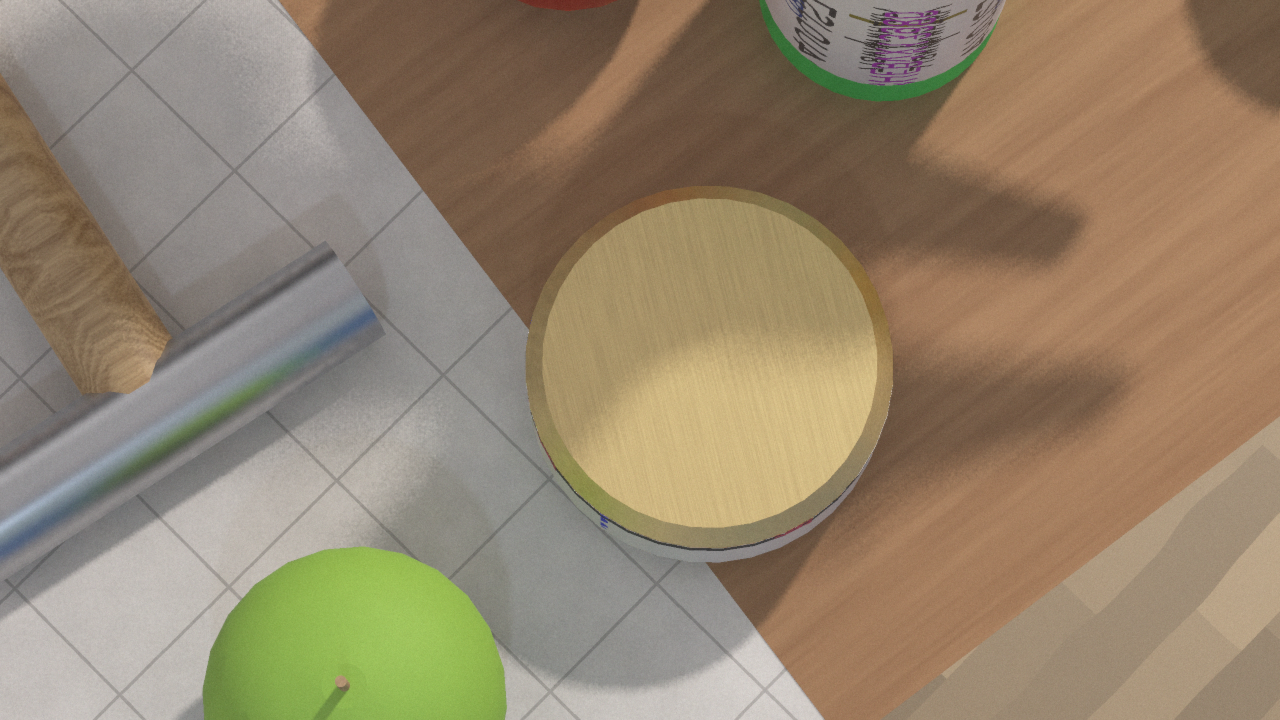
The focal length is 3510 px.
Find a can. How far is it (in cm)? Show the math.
Position in the image: (708, 373)
Opposite edges: (709, 186), (709, 561)
Size in pixels = 561 - 186 = 375 px
Real size ~ 8.7 cm
Distance from the camera = focal length * real size / size in pixels = 3510 * 8.7 / 375 = 81.4 cm
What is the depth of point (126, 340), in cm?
81.6
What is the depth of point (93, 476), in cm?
81.0
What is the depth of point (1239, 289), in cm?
84.4
